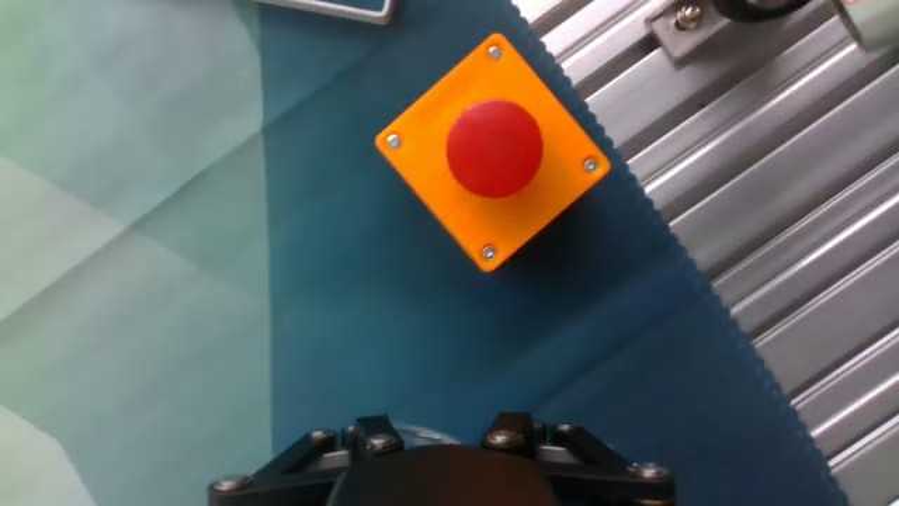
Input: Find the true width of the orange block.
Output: It measures about 2.8 in.
